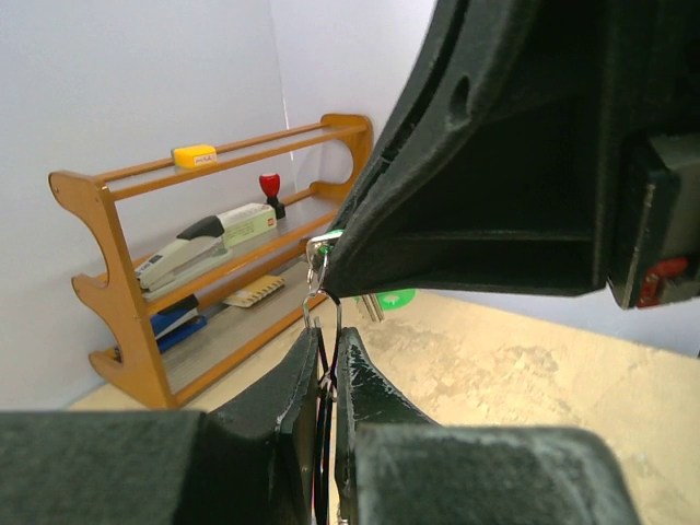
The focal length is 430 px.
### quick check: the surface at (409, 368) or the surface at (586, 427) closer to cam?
The surface at (586, 427) is nearer.

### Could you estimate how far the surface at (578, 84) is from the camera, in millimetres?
Maybe 71 mm.

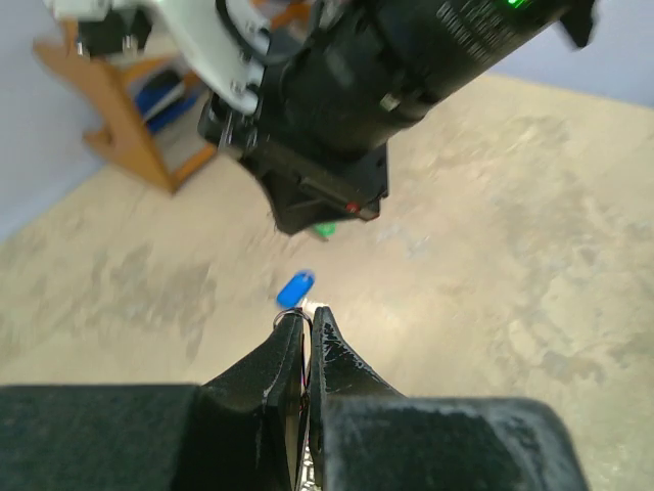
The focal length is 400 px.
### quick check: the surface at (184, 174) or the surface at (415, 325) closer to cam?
The surface at (415, 325) is nearer.

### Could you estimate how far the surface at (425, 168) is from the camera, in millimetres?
Maybe 495 mm.

